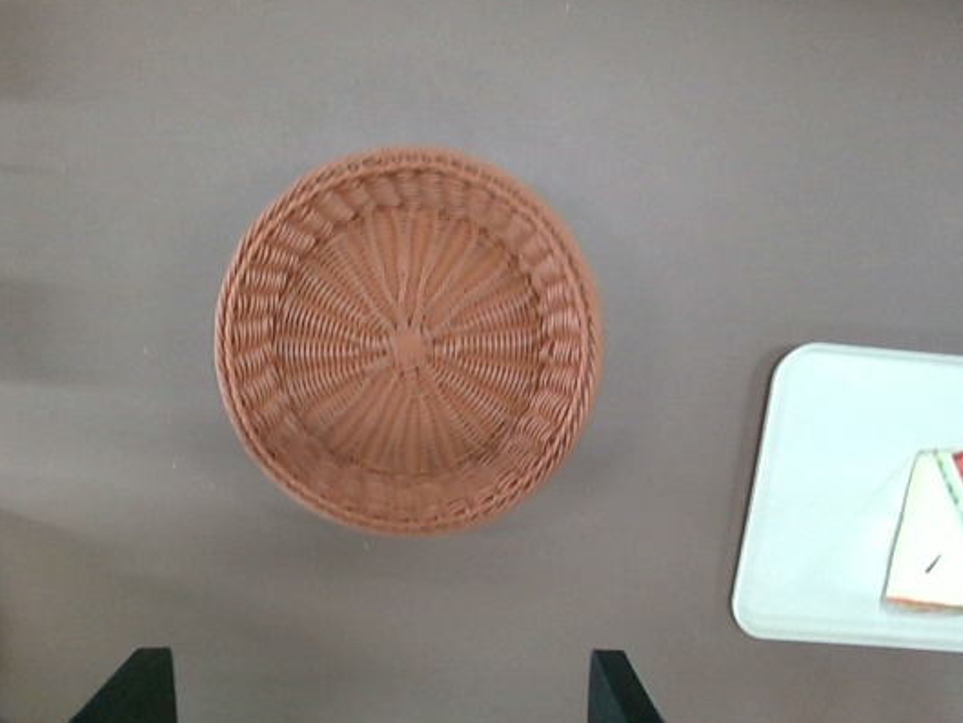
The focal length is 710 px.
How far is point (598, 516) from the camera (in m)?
0.621
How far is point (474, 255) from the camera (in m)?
0.568
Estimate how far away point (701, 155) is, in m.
0.566
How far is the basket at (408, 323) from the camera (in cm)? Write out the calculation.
Physical span ≈ 29.1 cm
Opposite edges: (407, 148), (407, 534)
Apparent span = 534 - 148 = 386 px
Depth = focal length · physical span / apparent span = 710 · 29.1 / 386 = 53.5 cm
